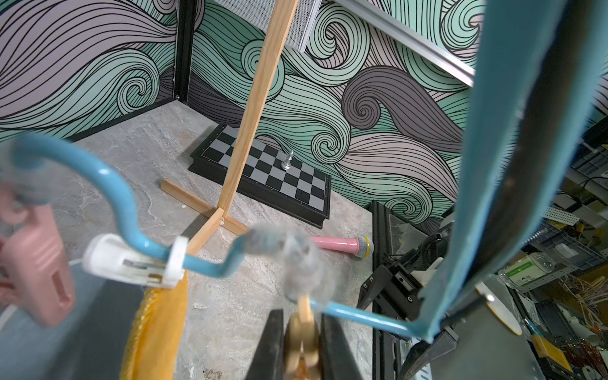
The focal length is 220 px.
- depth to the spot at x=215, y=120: 0.782m
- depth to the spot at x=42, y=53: 0.381m
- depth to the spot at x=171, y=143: 0.568m
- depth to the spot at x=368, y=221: 0.703m
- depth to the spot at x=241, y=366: 0.328m
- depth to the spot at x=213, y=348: 0.328m
